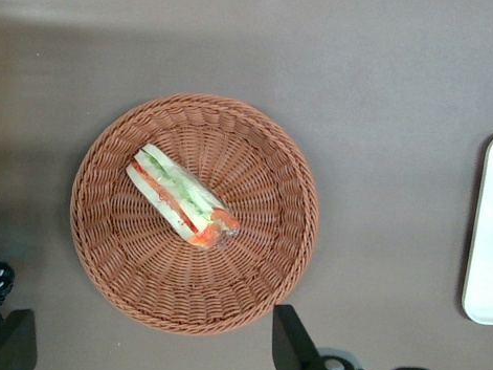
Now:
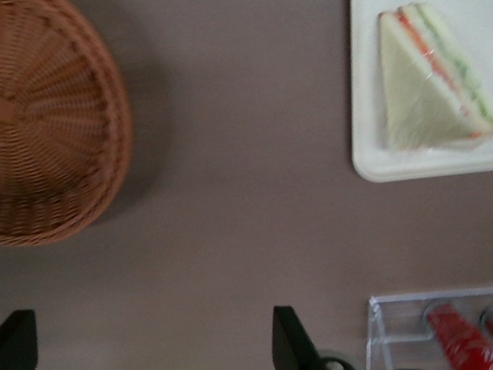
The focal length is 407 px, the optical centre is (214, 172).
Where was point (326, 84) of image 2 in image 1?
[451, 239]
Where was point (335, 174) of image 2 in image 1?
[445, 313]
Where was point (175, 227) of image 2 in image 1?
hidden
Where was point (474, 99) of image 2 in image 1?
out of view
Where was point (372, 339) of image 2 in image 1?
out of view
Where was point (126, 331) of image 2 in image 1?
out of view
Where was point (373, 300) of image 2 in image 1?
out of view
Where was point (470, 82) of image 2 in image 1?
out of view
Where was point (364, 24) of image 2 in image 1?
[488, 201]
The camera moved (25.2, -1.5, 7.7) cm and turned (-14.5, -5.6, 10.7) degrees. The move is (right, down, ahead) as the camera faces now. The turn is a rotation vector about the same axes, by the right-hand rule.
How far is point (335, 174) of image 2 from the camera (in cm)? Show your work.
In image 1: (445, 313)
Lens distortion: small
With the camera's turn undone = (445, 313) rotated by (14.5, 5.6, -10.7) degrees = (503, 162)
Shift in x = 503 - 335 = 168 px
Pixels from centre = 503 - 214 = 289 px
Depth = (focal length * move right - pixels from centre * move ahead) / shift = (407 * 25.2 - 289 * 7.7) / 168 = (10256.4 - 2225.3) / 168 = 8031.1 / 168 = 47.8 cm
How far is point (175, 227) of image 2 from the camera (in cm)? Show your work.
In image 1: hidden, so can't triangulate
Depth ≈ 50.7 cm
